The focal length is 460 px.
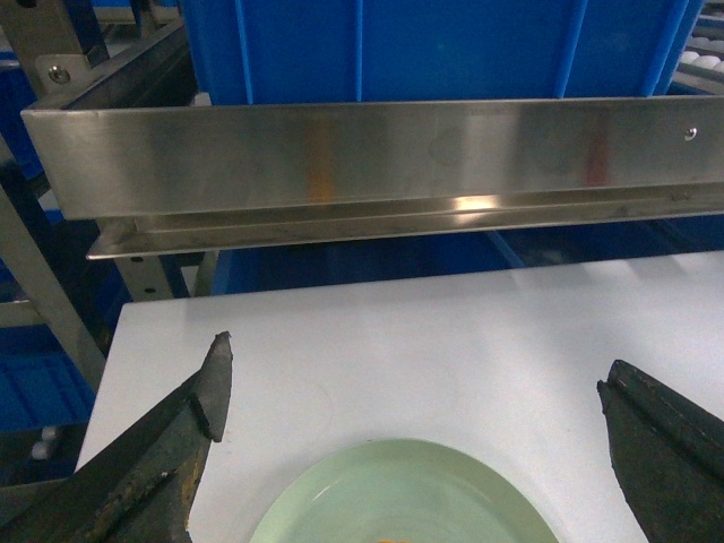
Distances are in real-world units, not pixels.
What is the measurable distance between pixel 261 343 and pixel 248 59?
8.42 inches

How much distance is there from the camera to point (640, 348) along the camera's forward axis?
0.390 m

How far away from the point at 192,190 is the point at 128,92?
0.448 feet

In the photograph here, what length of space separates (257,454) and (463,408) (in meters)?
0.151

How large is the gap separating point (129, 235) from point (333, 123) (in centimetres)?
17.7

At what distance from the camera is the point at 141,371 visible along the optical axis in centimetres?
35.5

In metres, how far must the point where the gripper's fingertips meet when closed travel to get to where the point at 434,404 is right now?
0.256

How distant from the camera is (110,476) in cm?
6.7

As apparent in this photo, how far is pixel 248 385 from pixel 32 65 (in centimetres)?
30.6

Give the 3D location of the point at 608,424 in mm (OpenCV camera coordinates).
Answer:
(52, 32, 100)

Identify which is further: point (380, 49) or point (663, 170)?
point (663, 170)

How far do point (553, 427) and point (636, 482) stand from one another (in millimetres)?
263

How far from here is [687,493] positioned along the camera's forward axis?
78 mm

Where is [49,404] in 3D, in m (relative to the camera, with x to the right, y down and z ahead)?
(-0.568, 0.218, 0.799)

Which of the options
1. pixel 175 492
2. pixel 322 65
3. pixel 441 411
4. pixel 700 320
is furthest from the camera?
pixel 700 320

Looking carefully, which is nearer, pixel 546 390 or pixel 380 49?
pixel 380 49

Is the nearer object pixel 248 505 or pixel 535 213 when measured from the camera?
pixel 248 505

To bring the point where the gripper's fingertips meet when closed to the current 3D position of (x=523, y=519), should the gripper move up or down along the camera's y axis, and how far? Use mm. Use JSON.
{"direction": "down", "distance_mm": 120}

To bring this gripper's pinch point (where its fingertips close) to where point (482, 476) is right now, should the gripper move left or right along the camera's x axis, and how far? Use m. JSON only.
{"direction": "right", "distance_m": 0.061}

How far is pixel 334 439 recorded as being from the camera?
318 mm

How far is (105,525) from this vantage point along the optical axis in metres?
0.063

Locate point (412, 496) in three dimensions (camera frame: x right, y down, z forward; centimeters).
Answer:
(2.5, 13.6, 28.7)

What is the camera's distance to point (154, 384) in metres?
0.348

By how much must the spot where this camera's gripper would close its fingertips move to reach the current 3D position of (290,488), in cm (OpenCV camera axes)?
(-5.8, 10.4, 17.6)

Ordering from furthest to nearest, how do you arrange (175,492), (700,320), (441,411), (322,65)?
(700,320)
(441,411)
(322,65)
(175,492)

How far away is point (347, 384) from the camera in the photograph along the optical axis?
0.352m

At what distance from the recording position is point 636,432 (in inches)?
3.59
